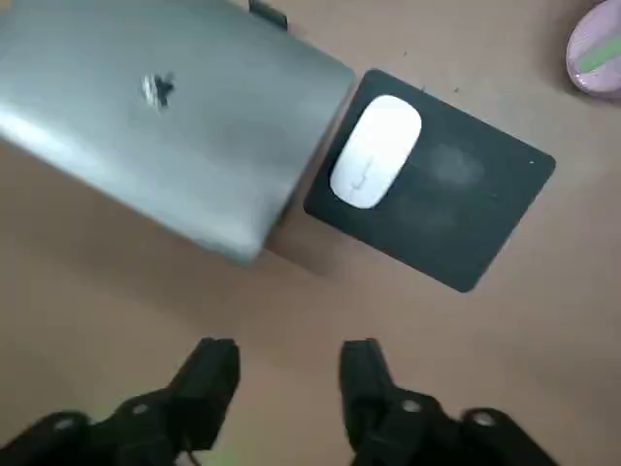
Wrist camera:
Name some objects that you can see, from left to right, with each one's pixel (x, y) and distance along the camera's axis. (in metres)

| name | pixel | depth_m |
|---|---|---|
| silver laptop | [204, 118] | 0.342 |
| white computer mouse | [387, 131] | 0.358 |
| black mouse pad | [466, 183] | 0.382 |
| pink round container | [603, 23] | 0.296 |

